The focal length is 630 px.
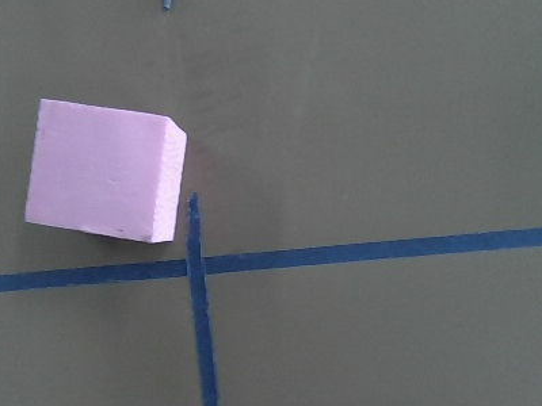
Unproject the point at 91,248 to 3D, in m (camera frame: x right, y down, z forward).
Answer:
(-0.101, 0.026, 0.348)

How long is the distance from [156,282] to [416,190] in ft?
0.498

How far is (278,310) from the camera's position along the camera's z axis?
0.346 meters

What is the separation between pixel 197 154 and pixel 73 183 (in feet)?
0.265

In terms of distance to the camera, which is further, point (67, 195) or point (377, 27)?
point (377, 27)

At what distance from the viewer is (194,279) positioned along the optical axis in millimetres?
347

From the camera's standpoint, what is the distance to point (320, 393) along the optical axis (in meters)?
0.345

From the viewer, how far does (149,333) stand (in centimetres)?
34.6

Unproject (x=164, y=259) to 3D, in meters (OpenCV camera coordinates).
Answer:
(-0.059, 0.031, 0.348)

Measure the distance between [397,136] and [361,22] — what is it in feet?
0.216

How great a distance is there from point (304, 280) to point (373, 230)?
4.7 centimetres

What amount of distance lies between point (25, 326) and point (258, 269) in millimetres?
136

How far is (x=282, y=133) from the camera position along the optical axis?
0.350m

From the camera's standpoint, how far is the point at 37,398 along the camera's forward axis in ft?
1.132

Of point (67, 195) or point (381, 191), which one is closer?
point (67, 195)

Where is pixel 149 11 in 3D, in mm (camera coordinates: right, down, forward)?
(-68, -108, 353)

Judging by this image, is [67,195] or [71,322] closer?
[67,195]

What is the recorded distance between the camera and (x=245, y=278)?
34.7cm

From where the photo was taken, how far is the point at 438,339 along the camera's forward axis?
0.346 metres

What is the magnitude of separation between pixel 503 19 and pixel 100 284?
0.264 metres

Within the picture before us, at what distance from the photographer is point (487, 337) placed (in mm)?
346
